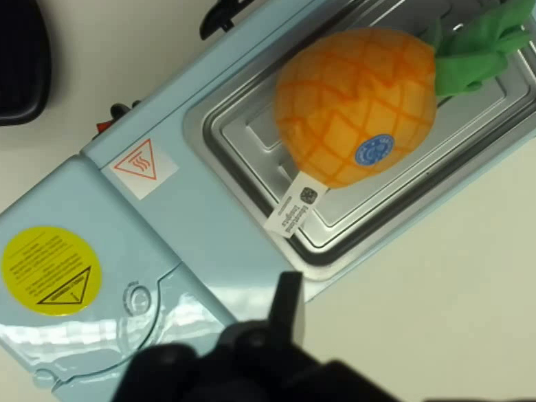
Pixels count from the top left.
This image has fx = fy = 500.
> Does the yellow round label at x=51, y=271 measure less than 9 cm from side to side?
yes
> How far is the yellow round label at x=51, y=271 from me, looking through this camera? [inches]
13.3 in
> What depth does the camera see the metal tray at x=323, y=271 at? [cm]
35.9 cm
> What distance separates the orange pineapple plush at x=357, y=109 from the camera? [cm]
25.8 cm
